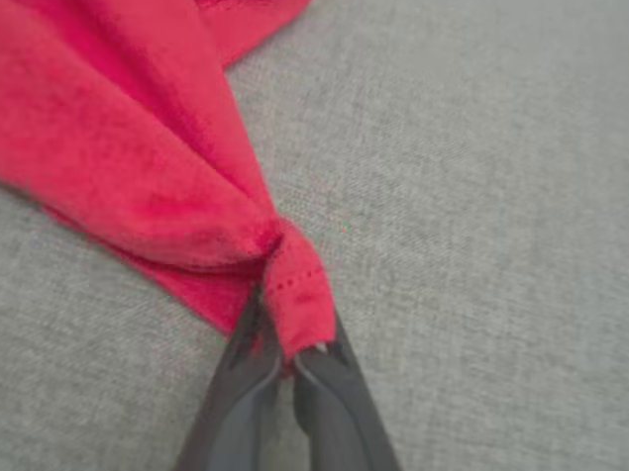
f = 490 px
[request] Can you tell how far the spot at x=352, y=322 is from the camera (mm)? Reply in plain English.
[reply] Relative to the camera, the spot at x=352, y=322 sits at a depth of 100 mm.
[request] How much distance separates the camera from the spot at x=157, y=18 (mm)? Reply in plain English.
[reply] Measured from the camera, the spot at x=157, y=18 is 101 mm away.
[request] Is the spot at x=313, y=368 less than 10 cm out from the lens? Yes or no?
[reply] Yes
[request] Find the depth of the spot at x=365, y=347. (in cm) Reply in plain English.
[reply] Relative to the camera, the spot at x=365, y=347 sits at a depth of 9.9 cm.
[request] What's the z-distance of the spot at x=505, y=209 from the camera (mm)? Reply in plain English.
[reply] The z-distance from the camera to the spot at x=505, y=209 is 122 mm.
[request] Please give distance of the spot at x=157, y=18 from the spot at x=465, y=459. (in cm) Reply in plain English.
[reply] The straight-line distance between the spot at x=157, y=18 and the spot at x=465, y=459 is 10.9 cm.
